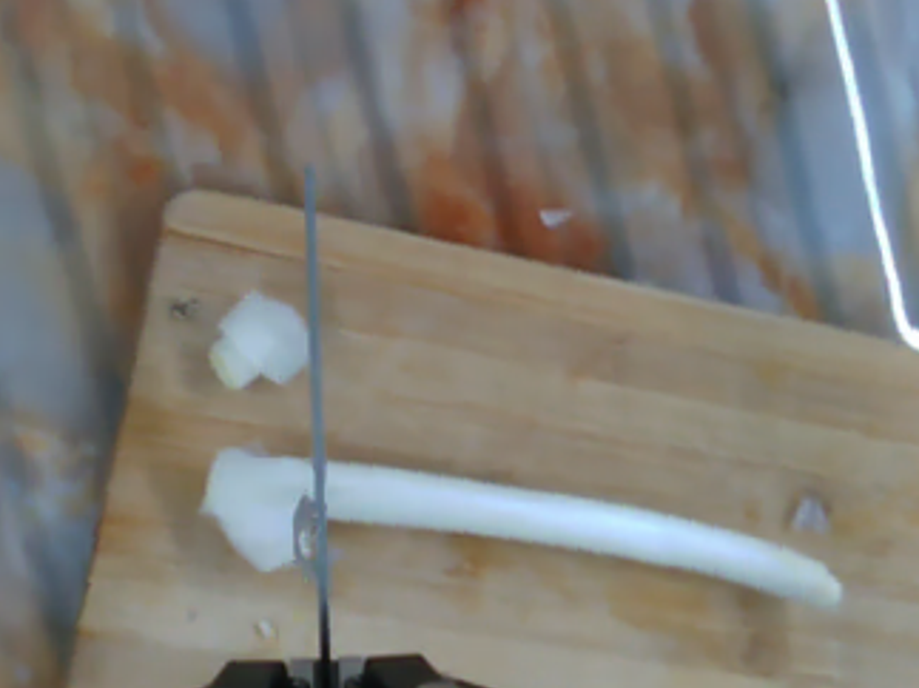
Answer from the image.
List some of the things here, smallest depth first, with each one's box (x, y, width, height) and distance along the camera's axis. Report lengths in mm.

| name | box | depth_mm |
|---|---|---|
| white leek piece | [202, 449, 640, 159] | 436 |
| white leek piece | [211, 293, 96, 96] | 440 |

